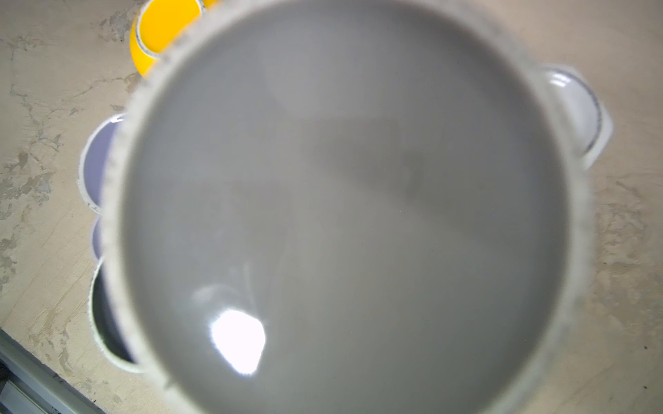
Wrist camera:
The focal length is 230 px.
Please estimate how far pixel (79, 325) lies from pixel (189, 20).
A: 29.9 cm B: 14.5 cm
A
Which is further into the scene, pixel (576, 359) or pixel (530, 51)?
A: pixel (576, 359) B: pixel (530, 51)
B
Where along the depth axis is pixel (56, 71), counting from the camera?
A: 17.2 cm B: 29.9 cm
B
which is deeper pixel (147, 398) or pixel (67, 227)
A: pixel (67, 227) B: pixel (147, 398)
A
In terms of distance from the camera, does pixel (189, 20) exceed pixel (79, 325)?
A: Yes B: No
B
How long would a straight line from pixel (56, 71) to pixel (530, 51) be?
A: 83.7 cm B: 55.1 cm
B
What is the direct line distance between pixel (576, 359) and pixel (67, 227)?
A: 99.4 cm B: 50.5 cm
B
